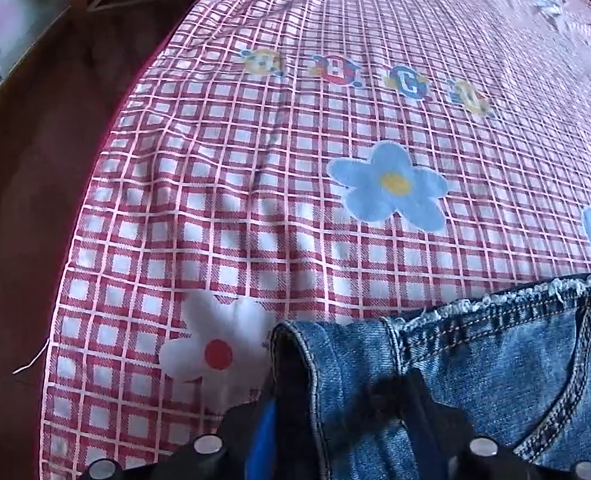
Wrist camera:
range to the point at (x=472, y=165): 7.4 in.
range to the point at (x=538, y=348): 4.8 in.
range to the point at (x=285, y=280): 5.5 in.
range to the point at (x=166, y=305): 5.2 in.
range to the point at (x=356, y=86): 8.2 in.
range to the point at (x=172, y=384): 4.6 in.
